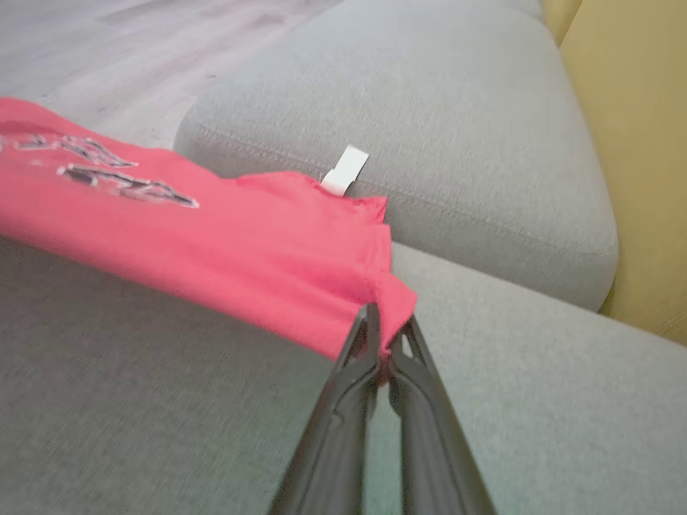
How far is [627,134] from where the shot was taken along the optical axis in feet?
1.64

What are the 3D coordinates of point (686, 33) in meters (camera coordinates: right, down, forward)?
(0.472, -0.313, 0.443)

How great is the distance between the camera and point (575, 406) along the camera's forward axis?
0.19 m

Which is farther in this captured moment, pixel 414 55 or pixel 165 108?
pixel 165 108

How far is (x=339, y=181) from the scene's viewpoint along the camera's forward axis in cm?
38.3

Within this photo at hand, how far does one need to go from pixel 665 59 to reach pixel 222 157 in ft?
2.05

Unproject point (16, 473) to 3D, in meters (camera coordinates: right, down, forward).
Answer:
(-0.123, 0.081, 0.132)

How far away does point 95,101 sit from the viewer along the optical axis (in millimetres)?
1027

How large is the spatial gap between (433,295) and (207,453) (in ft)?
0.53

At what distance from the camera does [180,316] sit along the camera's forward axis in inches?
7.47

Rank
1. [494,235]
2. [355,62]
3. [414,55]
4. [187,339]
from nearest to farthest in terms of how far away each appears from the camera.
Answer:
[187,339] → [494,235] → [355,62] → [414,55]

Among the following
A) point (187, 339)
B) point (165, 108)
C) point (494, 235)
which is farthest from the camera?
point (165, 108)

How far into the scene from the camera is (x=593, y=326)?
0.25 m

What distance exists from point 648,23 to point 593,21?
356 mm

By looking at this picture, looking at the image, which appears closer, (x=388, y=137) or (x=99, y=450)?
(x=99, y=450)

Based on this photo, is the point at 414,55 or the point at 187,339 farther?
the point at 414,55

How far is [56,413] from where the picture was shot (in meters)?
0.15

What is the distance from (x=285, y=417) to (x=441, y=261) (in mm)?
185

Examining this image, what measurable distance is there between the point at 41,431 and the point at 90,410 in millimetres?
18

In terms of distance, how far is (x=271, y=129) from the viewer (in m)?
0.41

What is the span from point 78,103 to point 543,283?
1202mm

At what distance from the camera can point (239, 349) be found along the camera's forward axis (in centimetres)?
18.1

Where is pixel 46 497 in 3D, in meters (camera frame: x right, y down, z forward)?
(-0.109, 0.088, 0.128)
